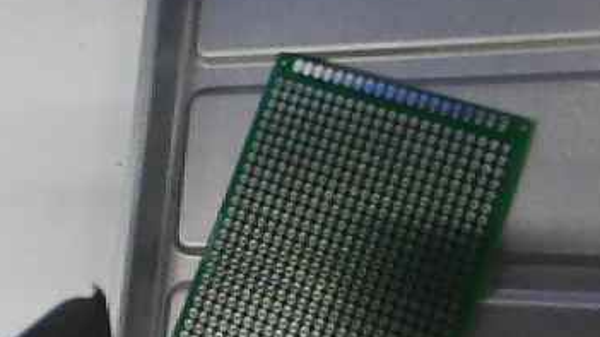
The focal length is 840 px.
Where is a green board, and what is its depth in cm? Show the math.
Location: (322, 331)
Edges: (212, 235), (471, 320)
Size in the image = √((471 - 212)² + (320 - 235)²) = 273 px
True size ≈ 6.0 cm
Distance from the camera = focal length × true size / size in the image = 840 × 6.0 / 273 = 18.5 cm
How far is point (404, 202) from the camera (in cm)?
17.8
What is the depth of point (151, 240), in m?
0.191
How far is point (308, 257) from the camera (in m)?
0.181
